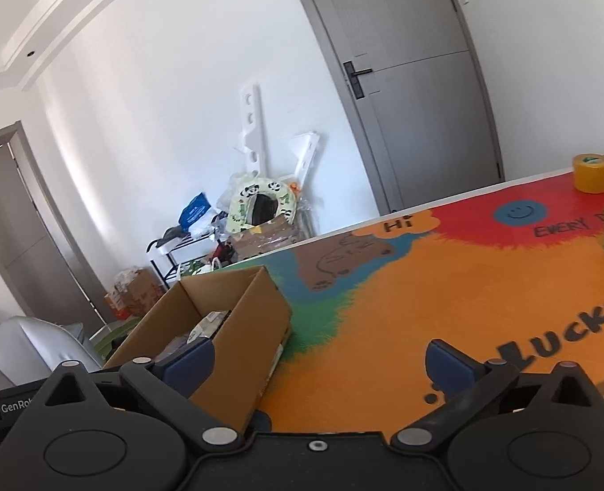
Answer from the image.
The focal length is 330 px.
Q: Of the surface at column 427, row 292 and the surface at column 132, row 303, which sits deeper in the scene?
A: surface at column 132, row 303
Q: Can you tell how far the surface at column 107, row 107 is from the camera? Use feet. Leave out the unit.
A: 6.4
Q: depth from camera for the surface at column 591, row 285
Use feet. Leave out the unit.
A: 0.9
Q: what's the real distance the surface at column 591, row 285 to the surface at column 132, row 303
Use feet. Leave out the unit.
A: 9.1
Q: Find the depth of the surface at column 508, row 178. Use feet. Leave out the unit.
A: 5.6
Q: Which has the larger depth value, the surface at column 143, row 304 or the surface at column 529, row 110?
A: surface at column 143, row 304
